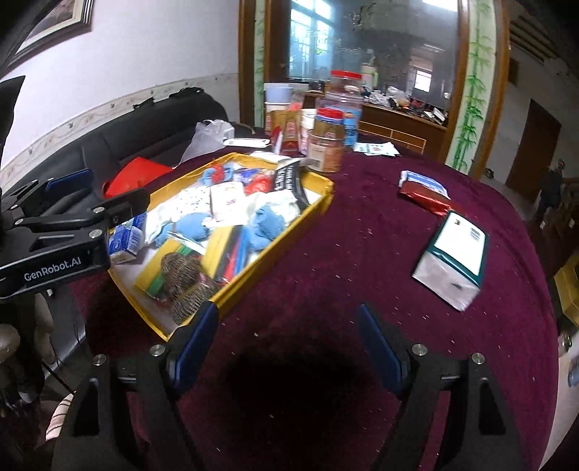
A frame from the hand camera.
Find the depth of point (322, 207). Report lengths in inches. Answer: I'd estimate 12.9 inches.
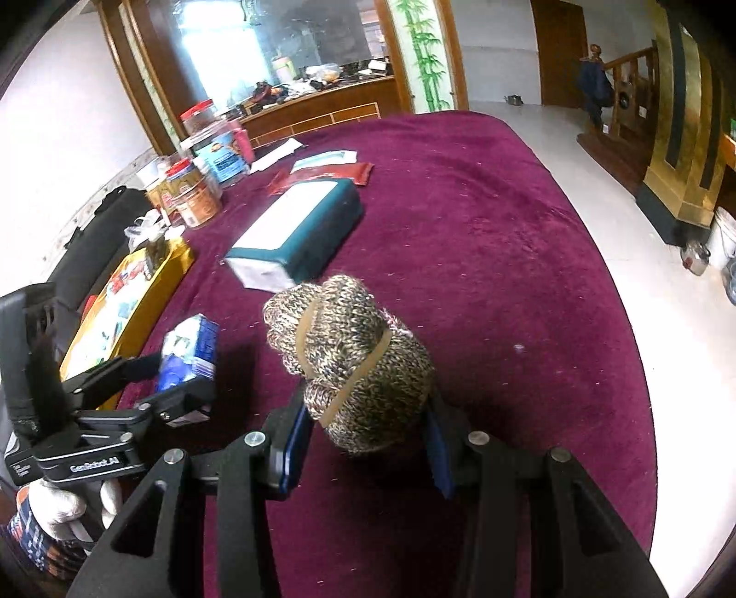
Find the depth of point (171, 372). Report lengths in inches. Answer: I'd estimate 5.7 inches.
